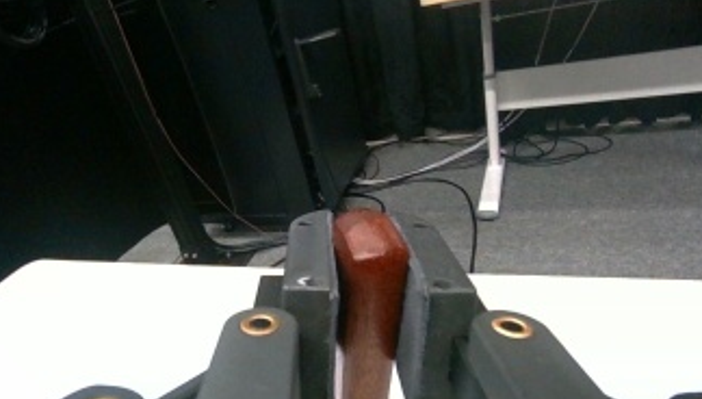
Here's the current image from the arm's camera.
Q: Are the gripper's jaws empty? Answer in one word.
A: No
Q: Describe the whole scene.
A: A dark gripper holds a shiny reddish-brown object over a white surface. Behind it is a grey carpeted floor with loose cables, a light-coloured metal table leg and tall black equipment or panels.
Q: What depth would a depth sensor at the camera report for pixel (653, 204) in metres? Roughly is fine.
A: ~1.5 m
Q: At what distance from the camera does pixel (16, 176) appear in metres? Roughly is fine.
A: ~1.1 m
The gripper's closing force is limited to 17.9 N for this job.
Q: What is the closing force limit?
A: 17.9 N
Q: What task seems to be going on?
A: Gripping and holding an object
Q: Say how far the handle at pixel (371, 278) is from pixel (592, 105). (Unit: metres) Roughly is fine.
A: ~2.2 m
